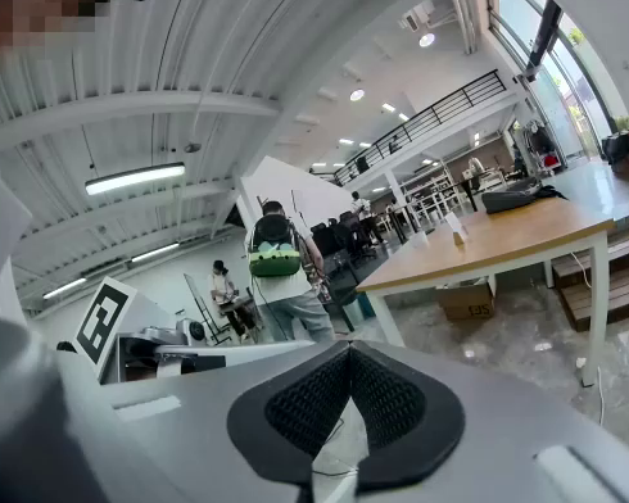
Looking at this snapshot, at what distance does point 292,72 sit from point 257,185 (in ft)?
6.655

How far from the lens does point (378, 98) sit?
504.3 cm

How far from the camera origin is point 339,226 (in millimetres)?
3943

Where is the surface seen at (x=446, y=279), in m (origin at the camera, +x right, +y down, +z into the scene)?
(0.456, 0.102, 0.578)

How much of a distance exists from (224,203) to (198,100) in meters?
2.652

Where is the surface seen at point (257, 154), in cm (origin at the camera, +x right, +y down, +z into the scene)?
(-88.1, -141.4, 270.1)

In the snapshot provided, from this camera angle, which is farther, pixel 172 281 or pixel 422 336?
pixel 172 281

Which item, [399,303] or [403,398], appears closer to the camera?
[403,398]

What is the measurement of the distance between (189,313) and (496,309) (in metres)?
5.852

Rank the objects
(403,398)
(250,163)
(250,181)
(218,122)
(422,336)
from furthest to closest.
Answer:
(250,181) > (250,163) > (218,122) > (422,336) > (403,398)

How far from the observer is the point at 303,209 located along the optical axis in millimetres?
3415

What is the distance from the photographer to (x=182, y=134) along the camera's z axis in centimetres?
196.5

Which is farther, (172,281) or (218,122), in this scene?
(172,281)

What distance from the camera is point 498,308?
1008mm

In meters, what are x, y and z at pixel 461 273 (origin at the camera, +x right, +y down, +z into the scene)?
(0.485, 0.081, 0.531)

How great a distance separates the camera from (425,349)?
115.9 centimetres

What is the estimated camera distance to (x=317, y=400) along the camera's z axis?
0.078m

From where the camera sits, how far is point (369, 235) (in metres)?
4.333

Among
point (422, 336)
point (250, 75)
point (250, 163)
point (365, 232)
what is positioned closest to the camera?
point (422, 336)

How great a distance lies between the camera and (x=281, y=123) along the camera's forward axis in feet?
7.214

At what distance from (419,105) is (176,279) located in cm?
868.4

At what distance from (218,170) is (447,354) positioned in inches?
149.50

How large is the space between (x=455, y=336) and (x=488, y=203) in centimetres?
94.3
